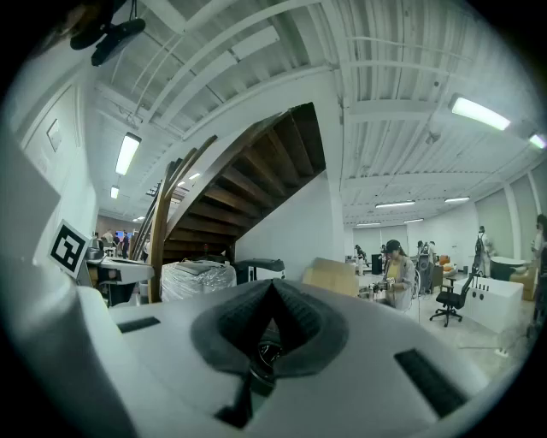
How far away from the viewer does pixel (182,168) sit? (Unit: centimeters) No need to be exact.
132
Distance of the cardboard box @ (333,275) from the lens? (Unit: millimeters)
1168
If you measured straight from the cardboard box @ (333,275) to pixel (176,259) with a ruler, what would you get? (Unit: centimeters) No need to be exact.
220
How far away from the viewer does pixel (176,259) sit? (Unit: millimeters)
1697
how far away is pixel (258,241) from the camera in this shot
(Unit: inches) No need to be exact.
87
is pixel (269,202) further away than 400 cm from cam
No.
